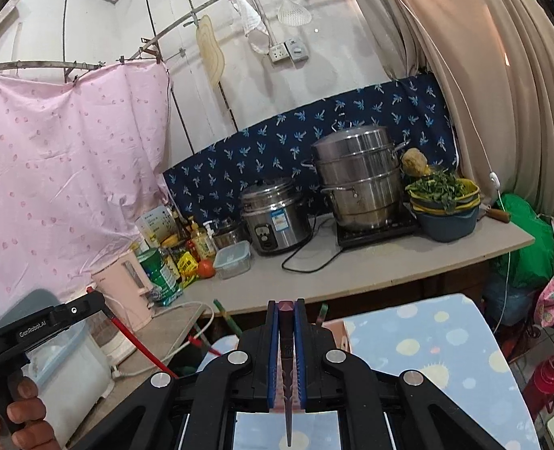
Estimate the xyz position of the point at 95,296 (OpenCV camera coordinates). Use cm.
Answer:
(-17.0, 6.1, 17.9)

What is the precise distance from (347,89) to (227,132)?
0.65 meters

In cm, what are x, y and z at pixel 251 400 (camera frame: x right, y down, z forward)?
(-0.8, 4.9, 5.8)

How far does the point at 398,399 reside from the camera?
0.170 ft

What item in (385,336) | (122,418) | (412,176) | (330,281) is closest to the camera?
(122,418)

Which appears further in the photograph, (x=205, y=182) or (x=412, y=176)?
(x=205, y=182)

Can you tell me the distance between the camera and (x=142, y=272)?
0.73 metres

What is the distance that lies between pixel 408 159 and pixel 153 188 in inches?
46.48

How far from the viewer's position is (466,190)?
0.56 metres

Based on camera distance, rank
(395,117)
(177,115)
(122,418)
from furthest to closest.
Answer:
(177,115)
(395,117)
(122,418)

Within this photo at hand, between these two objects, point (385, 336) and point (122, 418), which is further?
point (385, 336)

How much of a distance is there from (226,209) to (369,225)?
771 millimetres

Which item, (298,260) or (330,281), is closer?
(330,281)

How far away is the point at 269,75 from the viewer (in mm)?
1096

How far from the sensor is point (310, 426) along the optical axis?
1.021 ft

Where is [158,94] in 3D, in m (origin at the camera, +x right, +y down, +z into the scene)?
(-0.649, -0.730, 1.124)

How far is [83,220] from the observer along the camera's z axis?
0.74 m

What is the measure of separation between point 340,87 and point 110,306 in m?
1.31

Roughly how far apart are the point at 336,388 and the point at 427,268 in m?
0.62

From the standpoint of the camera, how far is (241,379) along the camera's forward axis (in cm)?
6.6

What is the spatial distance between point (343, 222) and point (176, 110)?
1.11 metres

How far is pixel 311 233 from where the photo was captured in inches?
39.62

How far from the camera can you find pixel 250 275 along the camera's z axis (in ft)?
2.91
